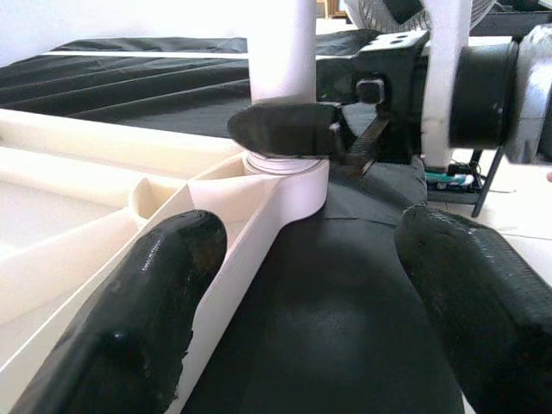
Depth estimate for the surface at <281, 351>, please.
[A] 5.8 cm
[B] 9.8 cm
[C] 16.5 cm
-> C
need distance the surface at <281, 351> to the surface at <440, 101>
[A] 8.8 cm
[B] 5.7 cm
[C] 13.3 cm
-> C
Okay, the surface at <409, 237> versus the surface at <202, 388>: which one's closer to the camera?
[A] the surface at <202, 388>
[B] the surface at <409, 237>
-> B
